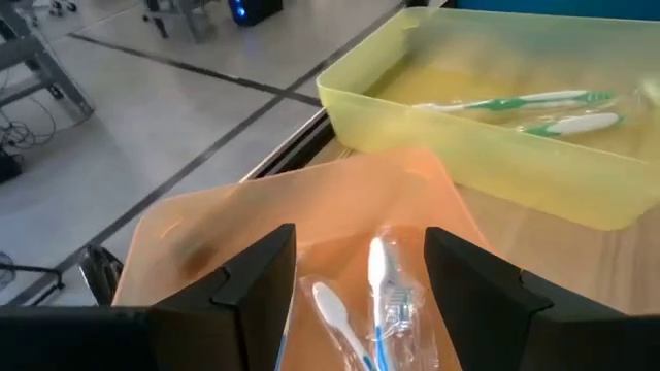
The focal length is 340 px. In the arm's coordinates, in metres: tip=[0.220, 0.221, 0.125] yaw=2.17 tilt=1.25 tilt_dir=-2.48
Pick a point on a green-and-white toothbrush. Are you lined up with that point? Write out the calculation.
Green-and-white toothbrush: at (567, 98)
Spot straight below the gripper: (385, 357)
Error right in the picture ≈ 0.196 m
Error up in the picture ≈ 0.218 m
Picture right, in the arm's axes = (cos(yaw), sin(yaw)) = (cos(2.17), sin(2.17)) = (-0.564, 0.826)
Picture up, in the arm's axes = (-sin(yaw), cos(yaw)) = (-0.826, -0.564)
Move = error right · picture right + error up · picture up = 0.196 · (-0.564, 0.826) + 0.218 · (-0.826, -0.564) = (-0.291, 0.039) m
Goal = tip + move = (0.220, 0.221) + (-0.291, 0.039) = (-0.071, 0.260) m
Distance to move = √((-0.291)² + 0.039²) = 0.294 m
Lined up (within 0.02 m)? 0.294 ≥ 0.02, so no
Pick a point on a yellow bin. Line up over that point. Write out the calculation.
Yellow bin: at (446, 56)
Spot straight below the gripper: (385, 357)
Error right in the picture ≈ 0.112 m
Error up in the picture ≈ 0.323 m
Picture right, in the arm's axes = (cos(yaw), sin(yaw)) = (cos(2.17), sin(2.17)) = (-0.564, 0.826)
Picture up, in the arm's axes = (-sin(yaw), cos(yaw)) = (-0.826, -0.564)
Move = error right · picture right + error up · picture up = 0.112 · (-0.564, 0.826) + 0.323 · (-0.826, -0.564) = (-0.330, -0.090) m
Goal = tip + move = (0.220, 0.221) + (-0.330, -0.090) = (-0.110, 0.131) m
Distance to move = √((-0.330)² + (-0.090)²) = 0.342 m
Lined up before moving (within 0.02 m)? 0.342 ≥ 0.02, so no
